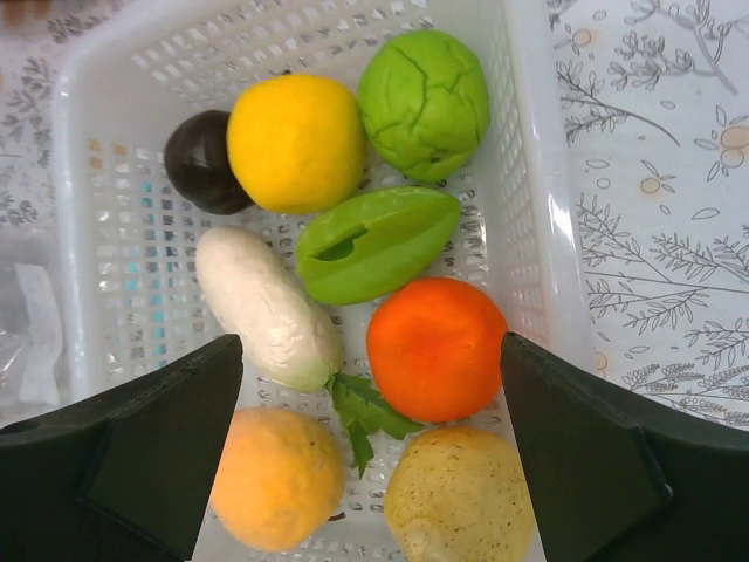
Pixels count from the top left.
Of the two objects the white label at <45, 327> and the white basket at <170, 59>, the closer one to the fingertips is the white basket.
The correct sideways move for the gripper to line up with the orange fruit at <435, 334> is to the right.
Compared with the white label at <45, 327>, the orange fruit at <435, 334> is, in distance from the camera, closer.
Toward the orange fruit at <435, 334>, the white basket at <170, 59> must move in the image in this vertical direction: down.
